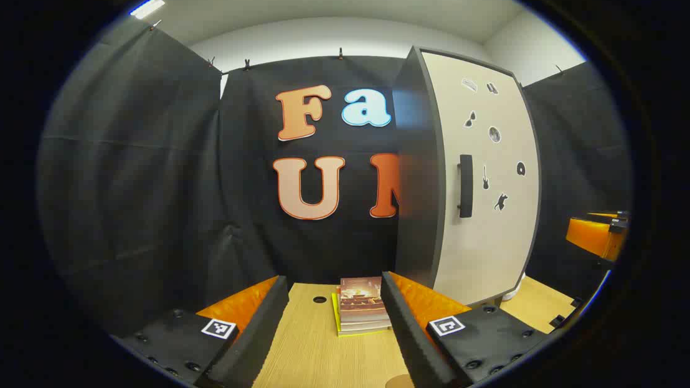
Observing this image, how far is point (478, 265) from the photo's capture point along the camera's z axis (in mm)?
404

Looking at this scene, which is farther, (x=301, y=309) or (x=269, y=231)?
(x=269, y=231)

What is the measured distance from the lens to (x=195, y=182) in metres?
0.65

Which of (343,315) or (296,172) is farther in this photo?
(296,172)

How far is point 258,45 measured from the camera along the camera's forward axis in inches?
33.13

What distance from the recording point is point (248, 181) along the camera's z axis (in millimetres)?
880

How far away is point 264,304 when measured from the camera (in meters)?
0.10

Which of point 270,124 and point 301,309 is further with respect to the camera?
point 270,124

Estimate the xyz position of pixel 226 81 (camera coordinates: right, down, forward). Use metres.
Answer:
(-0.675, -0.743, 0.825)

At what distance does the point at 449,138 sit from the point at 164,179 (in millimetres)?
877

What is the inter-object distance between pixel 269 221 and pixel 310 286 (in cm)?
40.9

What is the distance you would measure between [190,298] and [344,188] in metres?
0.88

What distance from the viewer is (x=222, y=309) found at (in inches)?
3.14

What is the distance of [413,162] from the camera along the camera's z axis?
21.90 inches

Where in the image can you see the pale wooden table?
(314, 359)

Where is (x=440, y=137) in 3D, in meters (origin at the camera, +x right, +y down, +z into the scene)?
(0.208, -0.136, 0.379)

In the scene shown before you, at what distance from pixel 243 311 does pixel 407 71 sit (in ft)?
2.21

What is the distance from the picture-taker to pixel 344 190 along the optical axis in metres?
0.87
